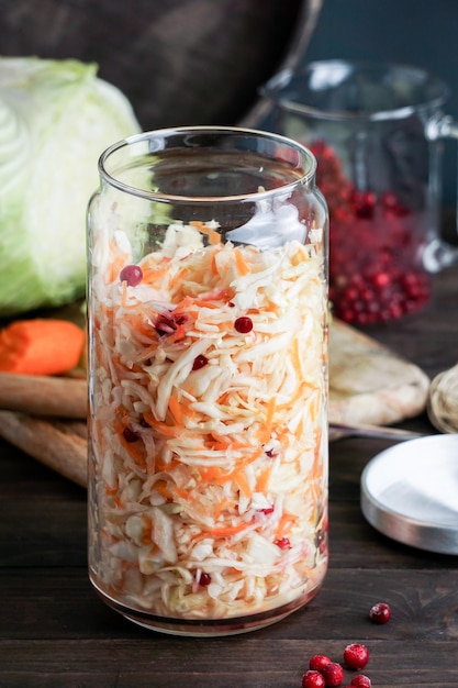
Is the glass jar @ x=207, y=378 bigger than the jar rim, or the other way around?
the glass jar
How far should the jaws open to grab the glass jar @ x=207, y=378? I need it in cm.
about 9.2 centimeters
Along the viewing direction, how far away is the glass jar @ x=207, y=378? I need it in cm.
about 65.2 centimeters
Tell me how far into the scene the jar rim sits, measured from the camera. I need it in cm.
about 71.0 centimeters
